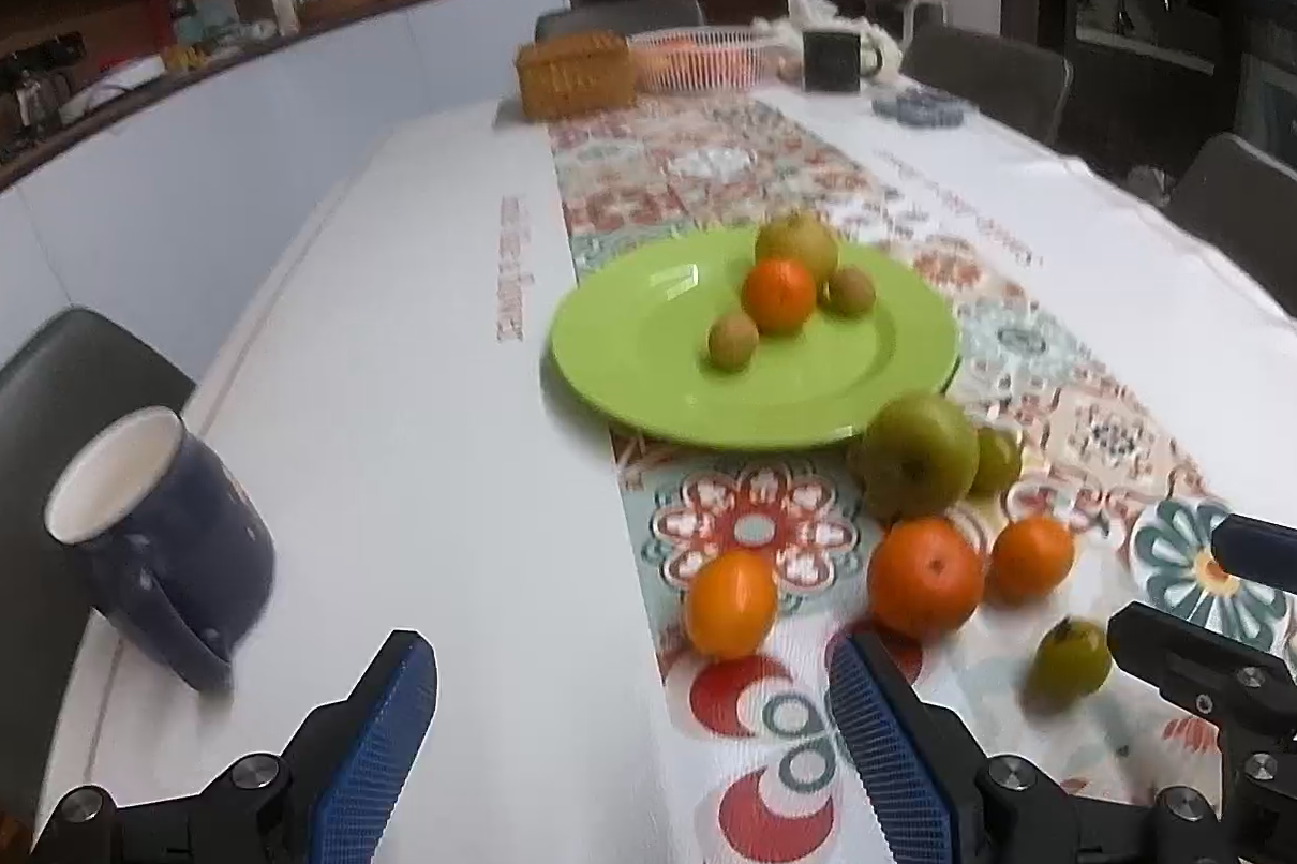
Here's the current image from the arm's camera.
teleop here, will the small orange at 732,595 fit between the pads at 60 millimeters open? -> yes
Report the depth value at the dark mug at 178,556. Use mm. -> around 209 millimeters
